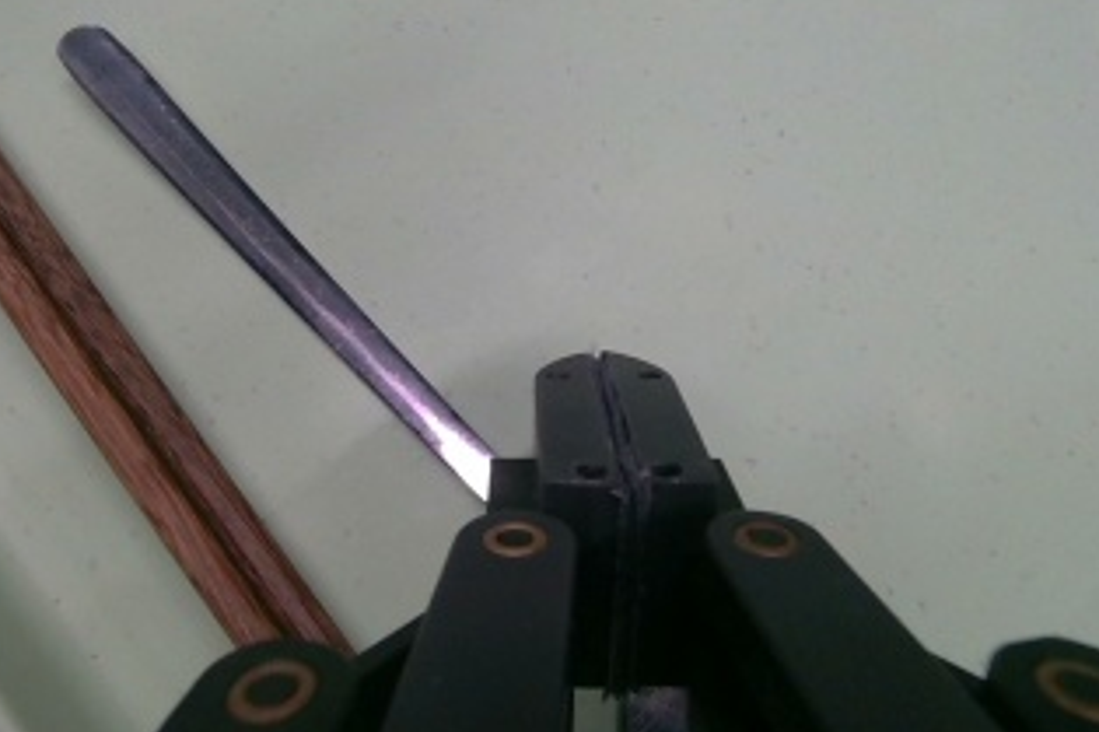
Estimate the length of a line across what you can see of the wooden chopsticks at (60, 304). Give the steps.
True size ≈ 1.2 cm
Edge pixels: (22, 331), (90, 283)
Apparent size = √((90 - 22)² + (331 - 283)²) = 83 px
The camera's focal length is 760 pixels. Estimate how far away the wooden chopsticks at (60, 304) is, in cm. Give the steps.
Depth = focal length · true size / apparent size = 760 · 1.2 / 83 = 11.0 cm
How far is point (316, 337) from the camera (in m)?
0.120
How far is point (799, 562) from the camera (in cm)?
6.8
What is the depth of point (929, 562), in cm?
11.4
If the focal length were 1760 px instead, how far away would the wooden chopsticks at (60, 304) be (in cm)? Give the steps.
Depth = focal length · true size / apparent size = 1760 · 1.2 / 83 = 25.4 cm
